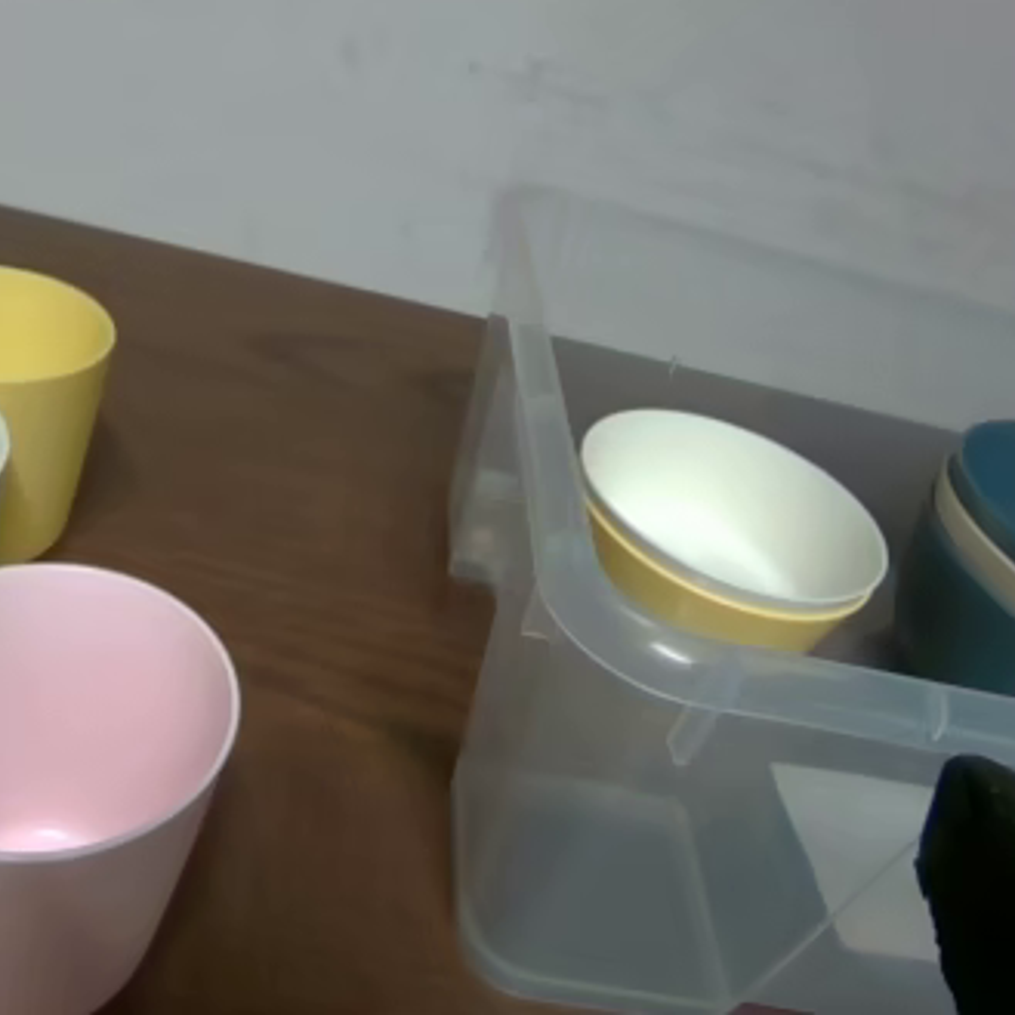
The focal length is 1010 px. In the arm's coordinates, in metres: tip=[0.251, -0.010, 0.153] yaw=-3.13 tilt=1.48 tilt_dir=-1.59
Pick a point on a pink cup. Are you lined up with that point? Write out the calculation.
Pink cup: pixel (38, 680)
Spot straight below the gripper: below the picture
Gap right in the picture ≈ -0.064 m
Gap up in the picture ≈ 0.112 m
Picture right, in the arm's axes = (cos(yaw), sin(yaw)) = (cos(-3.13), sin(-3.13)) = (-1.000, -0.012)
Picture up, in the arm's axes = (-sin(yaw), cos(yaw)) = (0.012, -1.000)
Move = gap right × picture right + gap up × picture up = -0.064 × (-1.000, -0.012) + 0.112 × (0.012, -1.000) = (0.065, -0.111) m
New position = tip + move = (0.251, -0.010) + (0.065, -0.111) = (0.316, -0.121) m
Distance to move = √(0.065² + (-0.111)²) = 0.129 m
Lined up (within 0.02 m)? 0.129 ≥ 0.02, so no
